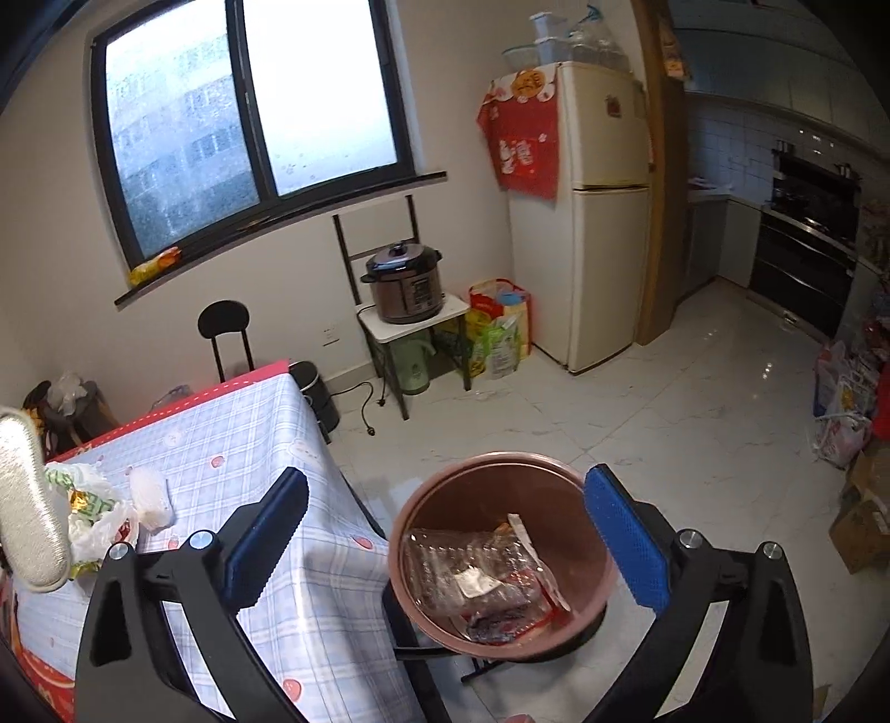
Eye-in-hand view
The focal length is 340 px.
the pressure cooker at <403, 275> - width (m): 0.26
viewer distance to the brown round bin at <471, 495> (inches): 18
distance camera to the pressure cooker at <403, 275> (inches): 46
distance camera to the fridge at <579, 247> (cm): 119
